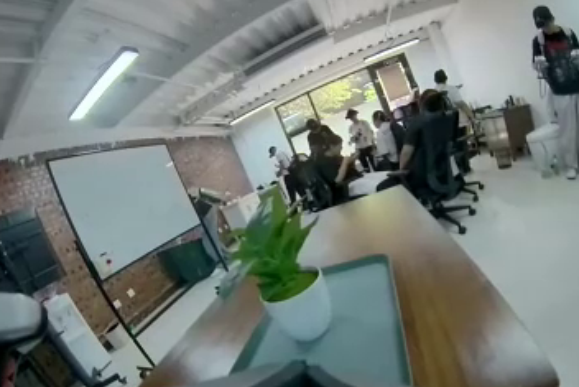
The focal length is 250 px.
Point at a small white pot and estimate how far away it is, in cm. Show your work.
Position in the image: (306, 313)
Edge pixels: (278, 324), (329, 297)
Size in pixels = sqrt((329 - 278)**2 + (324 - 297)**2) = 58 px
True size ~ 8.4 cm
Depth = focal length * true size / size in pixels = 250 * 8.4 / 58 = 36.2 cm
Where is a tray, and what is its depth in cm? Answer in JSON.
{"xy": [364, 346], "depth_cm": 31.4}
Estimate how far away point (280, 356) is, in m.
0.357
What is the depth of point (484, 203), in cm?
229.0
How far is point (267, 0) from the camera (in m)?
2.192
